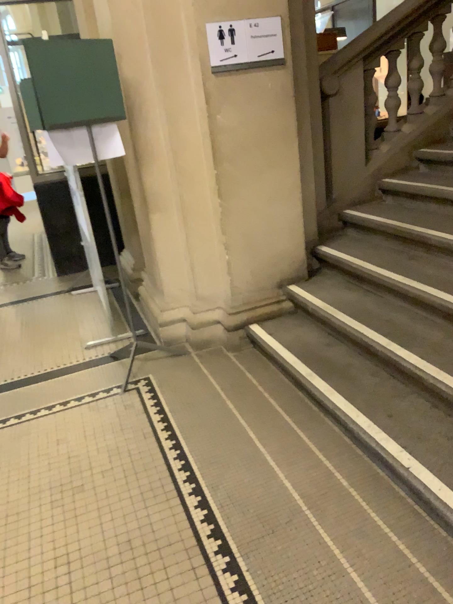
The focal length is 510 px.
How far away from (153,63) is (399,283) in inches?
68.8

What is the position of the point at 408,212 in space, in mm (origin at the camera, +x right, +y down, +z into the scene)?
(1150, -559, 3225)

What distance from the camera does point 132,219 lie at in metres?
4.07

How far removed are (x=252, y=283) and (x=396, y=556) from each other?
181cm

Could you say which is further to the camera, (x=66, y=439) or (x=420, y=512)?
(x=66, y=439)

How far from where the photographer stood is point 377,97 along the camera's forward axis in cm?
358

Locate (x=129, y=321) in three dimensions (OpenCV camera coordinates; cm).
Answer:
(-71, 15, 368)

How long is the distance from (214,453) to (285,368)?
0.65 m

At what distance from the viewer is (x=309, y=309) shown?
301 centimetres

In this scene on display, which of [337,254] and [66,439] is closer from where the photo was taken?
[66,439]

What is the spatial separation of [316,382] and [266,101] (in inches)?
61.3

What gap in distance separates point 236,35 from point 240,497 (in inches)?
88.7

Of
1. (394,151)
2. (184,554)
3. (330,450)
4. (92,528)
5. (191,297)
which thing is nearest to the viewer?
(184,554)

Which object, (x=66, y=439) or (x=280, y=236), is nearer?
(x=66, y=439)

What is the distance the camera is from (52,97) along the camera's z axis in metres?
2.45

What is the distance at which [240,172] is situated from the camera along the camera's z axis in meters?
2.88

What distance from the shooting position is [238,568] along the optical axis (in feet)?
5.48

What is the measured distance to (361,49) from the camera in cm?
328

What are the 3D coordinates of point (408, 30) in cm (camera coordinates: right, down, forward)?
(124, -185, 348)

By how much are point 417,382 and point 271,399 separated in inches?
29.2

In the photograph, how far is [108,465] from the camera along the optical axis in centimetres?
226

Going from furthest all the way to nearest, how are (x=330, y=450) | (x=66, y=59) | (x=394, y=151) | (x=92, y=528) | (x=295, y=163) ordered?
(x=394, y=151), (x=295, y=163), (x=66, y=59), (x=330, y=450), (x=92, y=528)

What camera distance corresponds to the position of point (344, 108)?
3.40 m
